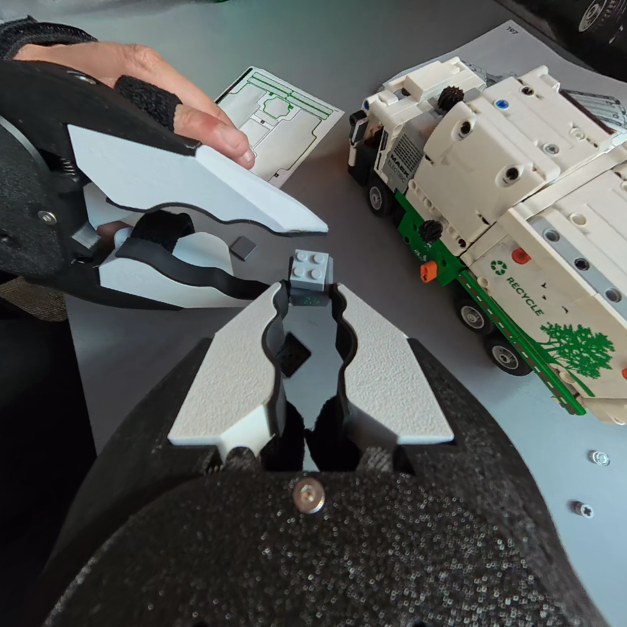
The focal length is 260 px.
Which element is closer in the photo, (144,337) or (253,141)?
(144,337)

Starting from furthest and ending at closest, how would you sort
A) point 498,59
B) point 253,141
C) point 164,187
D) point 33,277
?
point 498,59
point 253,141
point 33,277
point 164,187

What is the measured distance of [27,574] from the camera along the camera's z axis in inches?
5.19

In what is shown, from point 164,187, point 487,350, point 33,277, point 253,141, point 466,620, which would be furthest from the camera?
point 253,141

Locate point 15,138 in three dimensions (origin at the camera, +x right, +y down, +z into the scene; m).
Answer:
(-0.099, -0.058, 0.088)

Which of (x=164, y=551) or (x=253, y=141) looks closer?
(x=164, y=551)

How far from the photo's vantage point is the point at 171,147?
96 millimetres

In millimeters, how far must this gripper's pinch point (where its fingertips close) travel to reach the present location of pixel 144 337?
136

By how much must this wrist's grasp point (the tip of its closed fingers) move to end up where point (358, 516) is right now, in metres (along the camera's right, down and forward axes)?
(0.009, 0.051, -0.106)

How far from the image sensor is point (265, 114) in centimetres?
25.6

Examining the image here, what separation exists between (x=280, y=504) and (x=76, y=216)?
0.14 metres

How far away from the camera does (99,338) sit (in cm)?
19.5

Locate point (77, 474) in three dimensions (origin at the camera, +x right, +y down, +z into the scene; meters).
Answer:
(-0.142, 0.097, 0.158)

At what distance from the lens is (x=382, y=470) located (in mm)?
56

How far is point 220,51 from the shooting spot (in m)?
0.28

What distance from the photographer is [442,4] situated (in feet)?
0.99

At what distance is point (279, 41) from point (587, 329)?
0.39 meters

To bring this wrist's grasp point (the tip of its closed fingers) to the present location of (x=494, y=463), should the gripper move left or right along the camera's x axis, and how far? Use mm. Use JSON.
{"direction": "right", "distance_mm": 41}

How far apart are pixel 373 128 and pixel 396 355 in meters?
0.19

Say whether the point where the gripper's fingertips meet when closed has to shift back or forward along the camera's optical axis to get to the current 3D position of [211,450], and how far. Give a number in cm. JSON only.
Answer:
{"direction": "back", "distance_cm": 9.1}

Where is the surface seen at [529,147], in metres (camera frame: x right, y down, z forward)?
(0.097, -0.074, 0.118)

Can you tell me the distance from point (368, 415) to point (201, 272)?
0.12m

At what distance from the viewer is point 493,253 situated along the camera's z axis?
5.46 inches

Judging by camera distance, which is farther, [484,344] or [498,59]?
[498,59]

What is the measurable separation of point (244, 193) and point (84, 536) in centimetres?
11.0

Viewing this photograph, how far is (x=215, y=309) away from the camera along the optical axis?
0.661 feet

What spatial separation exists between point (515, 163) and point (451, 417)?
0.387 feet
